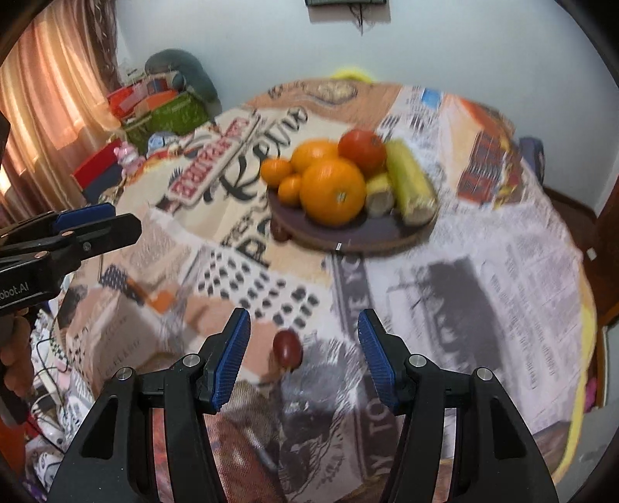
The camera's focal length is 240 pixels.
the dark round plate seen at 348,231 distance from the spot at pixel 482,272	0.141 m
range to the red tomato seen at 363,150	0.206 m
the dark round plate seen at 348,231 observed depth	0.228 m
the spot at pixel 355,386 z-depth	0.142 m
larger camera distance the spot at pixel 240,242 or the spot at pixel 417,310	the spot at pixel 240,242
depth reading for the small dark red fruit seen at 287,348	0.150 m
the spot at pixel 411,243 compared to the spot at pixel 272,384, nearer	the spot at pixel 272,384
